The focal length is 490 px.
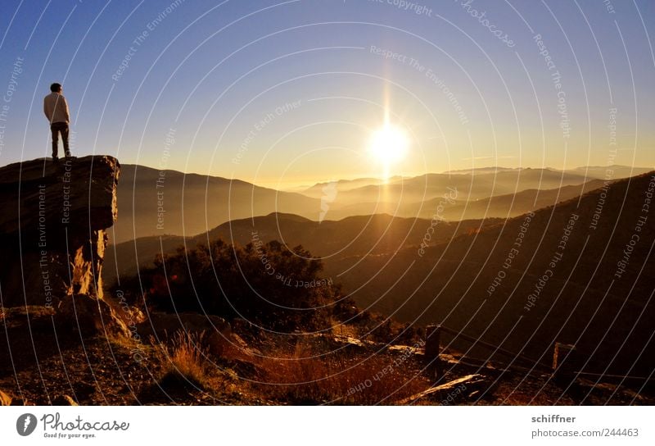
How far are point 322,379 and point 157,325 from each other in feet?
18.6

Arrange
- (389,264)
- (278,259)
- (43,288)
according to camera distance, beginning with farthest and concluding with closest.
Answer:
(389,264) > (278,259) > (43,288)

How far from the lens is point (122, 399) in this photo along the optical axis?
391 inches

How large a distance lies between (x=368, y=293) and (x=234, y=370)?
30.4 m

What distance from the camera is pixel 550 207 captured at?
197ft

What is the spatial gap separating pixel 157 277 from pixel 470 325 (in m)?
22.4

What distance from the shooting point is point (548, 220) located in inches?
2172

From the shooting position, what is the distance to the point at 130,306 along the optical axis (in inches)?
858

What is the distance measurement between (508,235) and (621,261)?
11426mm

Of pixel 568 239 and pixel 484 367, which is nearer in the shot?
pixel 484 367

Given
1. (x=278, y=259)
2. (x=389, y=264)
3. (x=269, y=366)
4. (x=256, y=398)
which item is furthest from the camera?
(x=389, y=264)

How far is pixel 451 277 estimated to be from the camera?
147ft

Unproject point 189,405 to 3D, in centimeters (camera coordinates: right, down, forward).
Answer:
(-285, 377, 1006)

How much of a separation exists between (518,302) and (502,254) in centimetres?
1082

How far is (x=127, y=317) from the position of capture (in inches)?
661

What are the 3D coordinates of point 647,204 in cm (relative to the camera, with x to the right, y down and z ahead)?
(3458, -199, 5262)

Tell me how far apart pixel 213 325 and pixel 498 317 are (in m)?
28.0

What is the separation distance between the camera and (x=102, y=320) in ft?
42.7

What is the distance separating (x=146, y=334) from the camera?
559 inches

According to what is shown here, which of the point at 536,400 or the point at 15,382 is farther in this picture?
the point at 536,400

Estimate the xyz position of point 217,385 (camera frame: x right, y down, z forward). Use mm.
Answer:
(-2592, 3825, 11453)

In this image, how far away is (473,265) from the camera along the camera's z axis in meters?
47.7

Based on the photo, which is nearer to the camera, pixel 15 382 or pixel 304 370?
pixel 15 382
